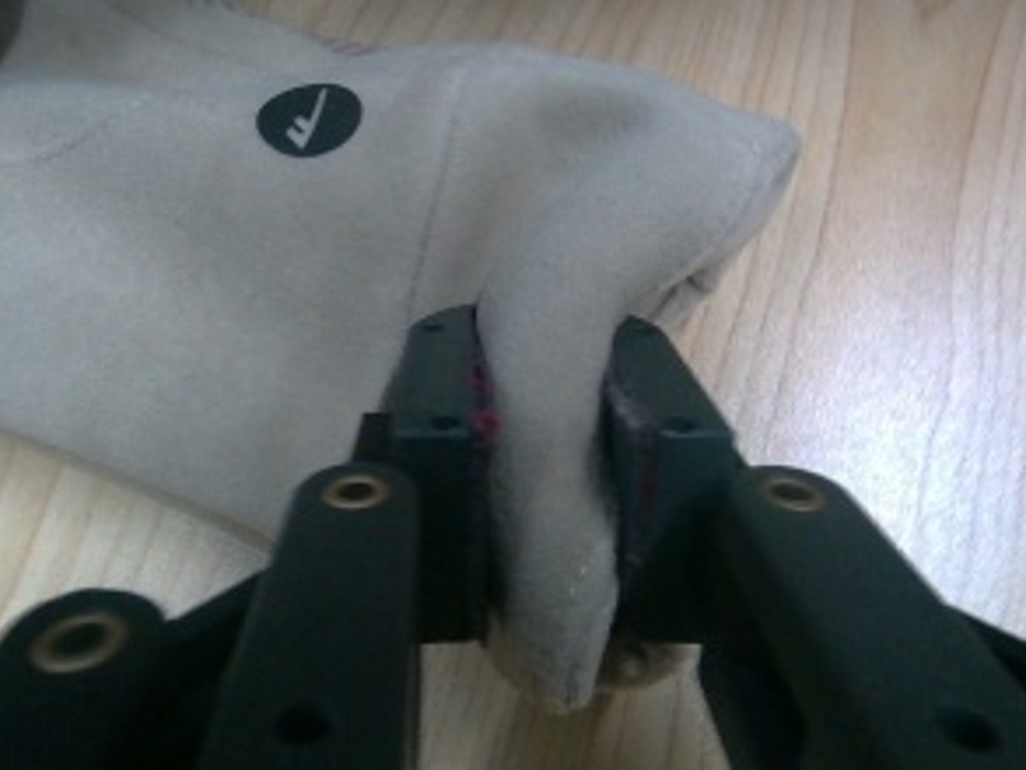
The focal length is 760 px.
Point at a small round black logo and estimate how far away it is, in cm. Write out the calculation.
Pixel: (313, 113)
Opposite edges: (262, 136), (358, 104)
Size in the image = √((358 − 262)² + (136 − 104)²) = 101 px
True size ≈ 1.6 cm
Depth = focal length × true size / size in the image = 760 × 1.6 / 101 = 12.0 cm
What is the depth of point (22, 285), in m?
0.11
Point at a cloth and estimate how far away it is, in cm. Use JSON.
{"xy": [120, 239], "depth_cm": 11.4}
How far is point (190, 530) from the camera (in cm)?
10.5
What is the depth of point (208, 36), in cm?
14.4
